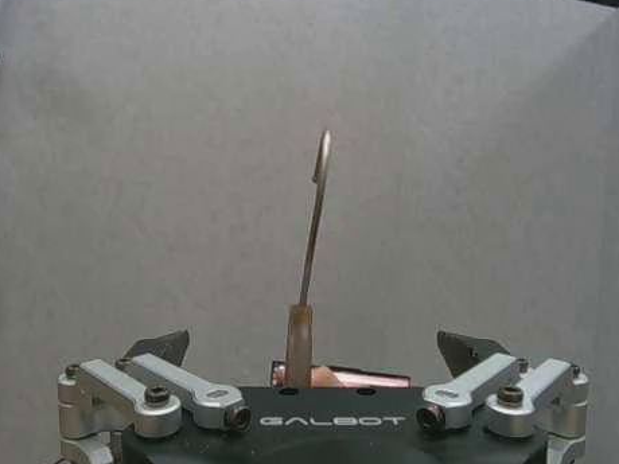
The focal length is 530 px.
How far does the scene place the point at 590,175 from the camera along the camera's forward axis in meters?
1.622

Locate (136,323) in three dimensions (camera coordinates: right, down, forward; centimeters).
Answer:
(-45.6, 24.1, 137.7)

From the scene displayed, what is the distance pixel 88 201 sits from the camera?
1.385 meters

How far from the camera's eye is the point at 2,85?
4.518 ft

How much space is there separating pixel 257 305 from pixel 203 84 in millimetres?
638

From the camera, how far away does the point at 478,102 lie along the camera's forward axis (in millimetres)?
1586

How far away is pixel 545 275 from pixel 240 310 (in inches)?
35.21

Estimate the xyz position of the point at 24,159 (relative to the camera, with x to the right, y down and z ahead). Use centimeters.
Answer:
(-76.1, -19.5, 136.9)

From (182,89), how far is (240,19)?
0.881ft

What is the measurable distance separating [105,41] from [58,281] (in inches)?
26.57

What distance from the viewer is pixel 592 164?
162.7cm

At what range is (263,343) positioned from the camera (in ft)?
4.671

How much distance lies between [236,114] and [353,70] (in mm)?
368

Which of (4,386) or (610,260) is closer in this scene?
(4,386)

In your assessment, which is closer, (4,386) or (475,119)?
(4,386)

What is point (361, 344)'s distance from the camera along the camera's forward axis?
146.6 cm

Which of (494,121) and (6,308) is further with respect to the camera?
(494,121)

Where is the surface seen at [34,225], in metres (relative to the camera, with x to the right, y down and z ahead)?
(-0.727, -0.018, 1.358)

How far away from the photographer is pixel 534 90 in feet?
5.313

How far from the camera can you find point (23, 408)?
4.310ft

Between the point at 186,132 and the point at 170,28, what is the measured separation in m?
0.305
